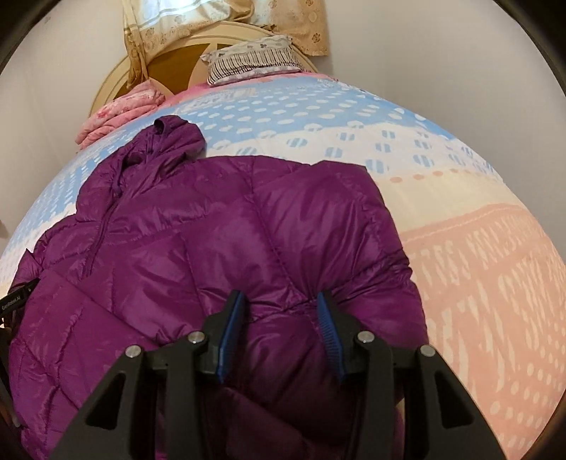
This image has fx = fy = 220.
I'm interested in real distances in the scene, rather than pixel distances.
### What's the distance between point [117, 144] and point [436, 316]? A rough figure will do. Spell it out.
eight hundred eight millimetres

### Point [450, 252] vs point [117, 144]: is the first one farther from the camera?
no

### Please compute the straight-line distance between point [275, 395] and point [450, 252]. A rough figure will do. Spell it out.
one hundred fifty-eight millimetres

### Let me know the depth of point [275, 395]. A rough figure will do. Spell it out.
seventy-eight millimetres

